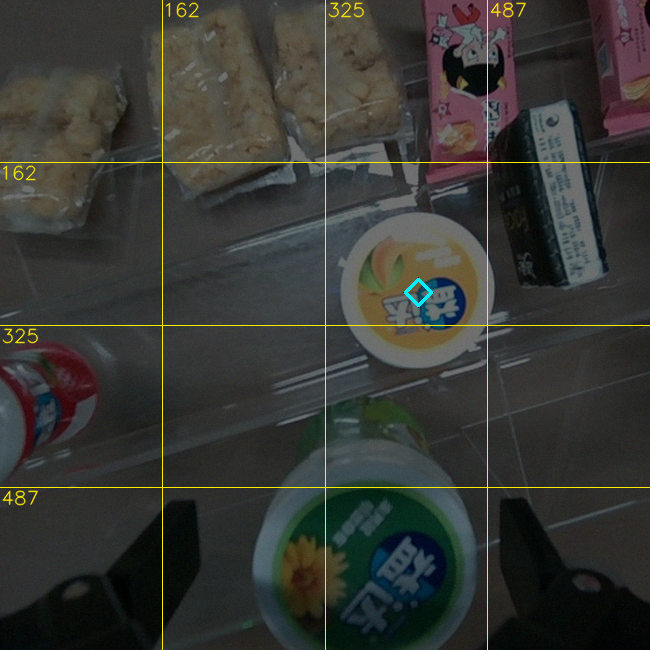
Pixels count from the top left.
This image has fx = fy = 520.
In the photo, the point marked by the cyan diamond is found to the right of the gripper.
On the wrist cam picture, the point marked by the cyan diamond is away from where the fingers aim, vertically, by 61 millimetres up.
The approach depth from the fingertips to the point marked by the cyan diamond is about 35 millimetres.
